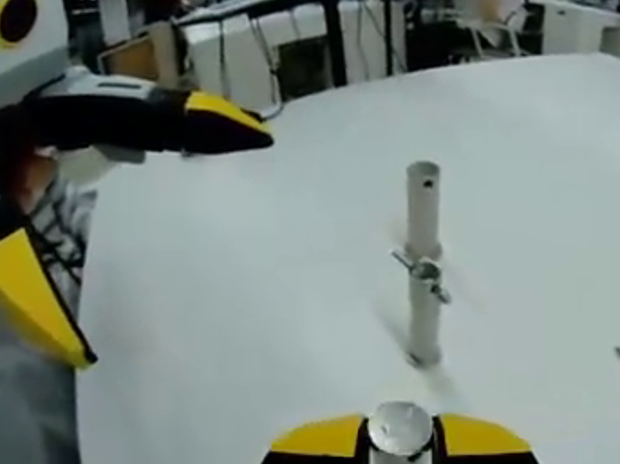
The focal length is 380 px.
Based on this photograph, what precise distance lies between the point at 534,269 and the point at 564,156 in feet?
0.607

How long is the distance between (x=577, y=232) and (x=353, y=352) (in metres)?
0.187

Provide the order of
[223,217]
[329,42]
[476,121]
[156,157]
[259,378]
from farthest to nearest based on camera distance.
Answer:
1. [329,42]
2. [156,157]
3. [476,121]
4. [223,217]
5. [259,378]

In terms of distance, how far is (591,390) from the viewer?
14.0 cm

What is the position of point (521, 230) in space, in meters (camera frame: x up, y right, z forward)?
(0.002, 0.150, 0.244)

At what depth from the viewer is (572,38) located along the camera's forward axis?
237.8 centimetres

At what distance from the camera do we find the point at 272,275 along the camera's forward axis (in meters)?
0.255

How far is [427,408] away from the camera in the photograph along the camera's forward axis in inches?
6.29

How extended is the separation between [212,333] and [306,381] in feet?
0.232

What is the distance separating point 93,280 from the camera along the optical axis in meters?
0.291

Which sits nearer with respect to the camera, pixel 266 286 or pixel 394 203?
pixel 266 286

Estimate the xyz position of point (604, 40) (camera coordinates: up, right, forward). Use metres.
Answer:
(1.832, 2.541, 2.388)

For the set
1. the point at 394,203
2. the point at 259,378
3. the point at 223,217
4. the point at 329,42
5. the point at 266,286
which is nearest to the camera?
the point at 259,378

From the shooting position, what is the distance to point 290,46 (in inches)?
77.31

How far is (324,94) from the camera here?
0.546 meters

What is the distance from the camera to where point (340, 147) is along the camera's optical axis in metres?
0.395

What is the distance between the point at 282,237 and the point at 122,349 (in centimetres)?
14.3

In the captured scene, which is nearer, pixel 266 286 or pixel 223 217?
pixel 266 286

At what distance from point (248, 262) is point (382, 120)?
0.260 meters

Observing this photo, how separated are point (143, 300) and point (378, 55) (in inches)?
78.37

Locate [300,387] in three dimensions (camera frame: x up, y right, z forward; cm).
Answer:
(-7.8, -0.7, 18.4)

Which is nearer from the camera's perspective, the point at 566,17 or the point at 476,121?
the point at 476,121

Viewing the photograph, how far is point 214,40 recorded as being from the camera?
1788 mm
